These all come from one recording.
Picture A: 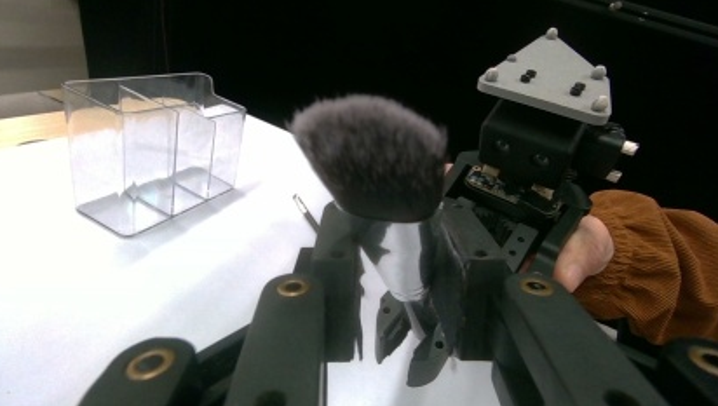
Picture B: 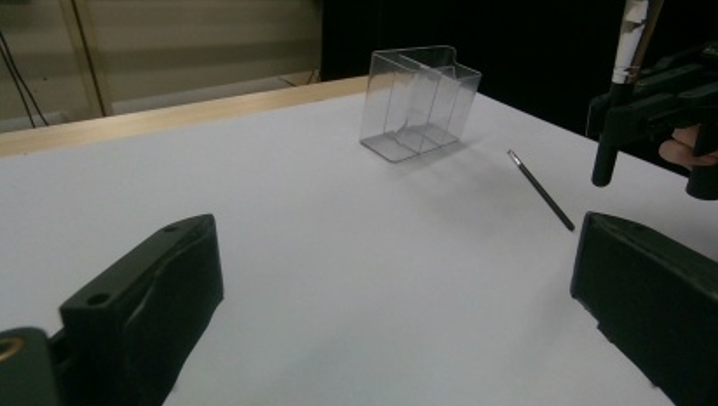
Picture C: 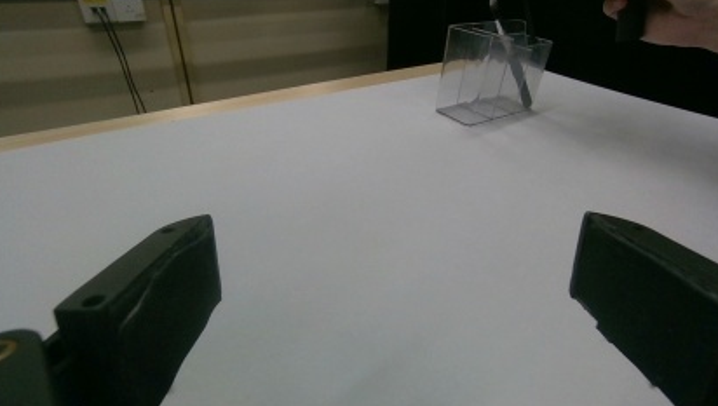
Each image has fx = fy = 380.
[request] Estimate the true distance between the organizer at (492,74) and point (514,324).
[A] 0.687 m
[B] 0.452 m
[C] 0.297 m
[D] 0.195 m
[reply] C
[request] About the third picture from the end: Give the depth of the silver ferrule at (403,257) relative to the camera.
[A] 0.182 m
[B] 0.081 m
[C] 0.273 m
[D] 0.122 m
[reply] B
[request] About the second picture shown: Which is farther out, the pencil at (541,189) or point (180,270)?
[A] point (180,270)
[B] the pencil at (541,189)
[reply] B
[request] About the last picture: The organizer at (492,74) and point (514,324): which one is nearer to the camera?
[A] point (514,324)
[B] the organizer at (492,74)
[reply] A
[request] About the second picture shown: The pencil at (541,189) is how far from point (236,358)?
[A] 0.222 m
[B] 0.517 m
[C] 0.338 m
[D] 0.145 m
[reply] C
